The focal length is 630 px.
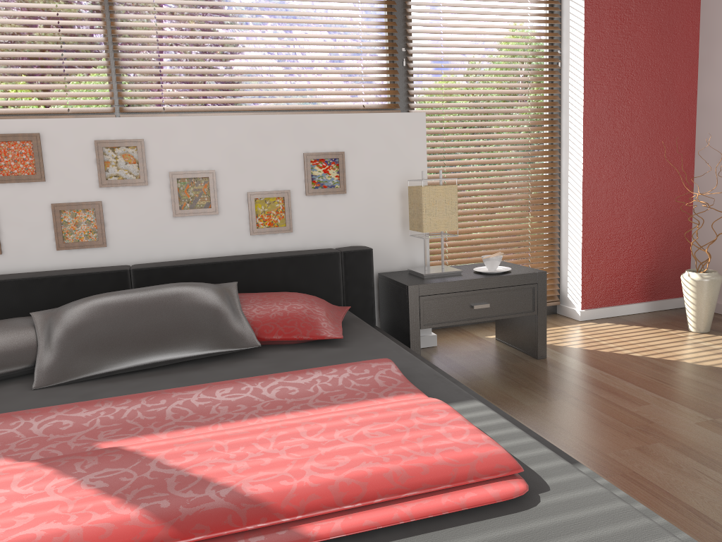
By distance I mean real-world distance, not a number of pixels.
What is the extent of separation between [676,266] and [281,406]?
313 cm

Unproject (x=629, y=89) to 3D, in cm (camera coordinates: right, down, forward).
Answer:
(153, -103, 357)

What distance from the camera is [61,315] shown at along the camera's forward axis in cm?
211

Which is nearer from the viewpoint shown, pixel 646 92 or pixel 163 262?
pixel 163 262

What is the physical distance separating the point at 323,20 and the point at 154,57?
0.86 meters

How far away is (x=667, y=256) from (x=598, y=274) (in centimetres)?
50

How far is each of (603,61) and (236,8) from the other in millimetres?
2014

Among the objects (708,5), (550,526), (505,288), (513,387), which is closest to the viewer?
(550,526)

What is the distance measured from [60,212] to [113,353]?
3.20ft

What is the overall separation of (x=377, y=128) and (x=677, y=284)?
220cm

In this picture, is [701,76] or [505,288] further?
[701,76]

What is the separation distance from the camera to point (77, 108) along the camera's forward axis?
114 inches

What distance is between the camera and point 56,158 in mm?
2641

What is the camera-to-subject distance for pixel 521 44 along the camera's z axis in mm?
3591

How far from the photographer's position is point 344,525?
1.07 metres

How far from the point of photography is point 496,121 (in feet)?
11.8

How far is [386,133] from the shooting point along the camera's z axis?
10.0ft

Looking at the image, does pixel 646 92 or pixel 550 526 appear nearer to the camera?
pixel 550 526

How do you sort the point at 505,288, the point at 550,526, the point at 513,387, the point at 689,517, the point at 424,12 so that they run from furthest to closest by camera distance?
the point at 424,12 → the point at 505,288 → the point at 513,387 → the point at 689,517 → the point at 550,526

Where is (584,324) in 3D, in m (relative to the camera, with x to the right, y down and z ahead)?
(1.28, 0.31, 3.60)

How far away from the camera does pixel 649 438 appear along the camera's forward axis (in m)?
2.09

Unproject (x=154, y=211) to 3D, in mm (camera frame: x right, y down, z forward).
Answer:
(-919, -266, 2787)

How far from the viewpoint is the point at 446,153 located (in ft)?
11.6
